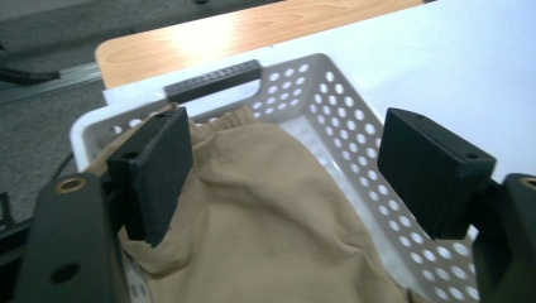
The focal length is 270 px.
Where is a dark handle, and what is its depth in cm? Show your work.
Position in the image: (211, 78)
Endpoints: (167, 97), (261, 67)
Apparent size = √((261 − 167)² + (97 − 67)²) = 99 px
True size ≈ 7.6 cm
Depth = focal length × true size ÷ apparent size = 270 × 7.6 ÷ 99 = 20.7 cm
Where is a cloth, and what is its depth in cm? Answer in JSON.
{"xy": [253, 208], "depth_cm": 19.3}
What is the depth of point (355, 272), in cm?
20.5
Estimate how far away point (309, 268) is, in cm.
19.9
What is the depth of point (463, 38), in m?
0.408
